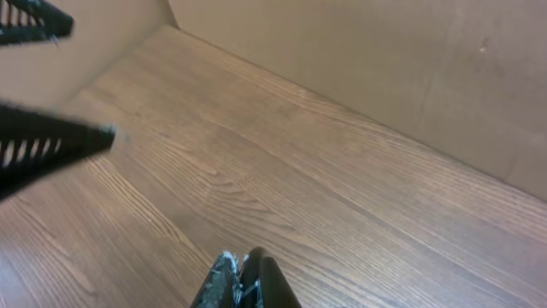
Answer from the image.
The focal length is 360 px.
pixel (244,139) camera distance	28.0 inches.
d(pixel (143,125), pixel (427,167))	22.6 inches.
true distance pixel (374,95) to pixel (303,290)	13.6 inches.
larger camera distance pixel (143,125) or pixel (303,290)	Pixel (143,125).
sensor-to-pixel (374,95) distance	25.0 inches.
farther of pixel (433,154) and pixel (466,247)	Pixel (433,154).
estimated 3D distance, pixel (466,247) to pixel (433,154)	6.4 inches.
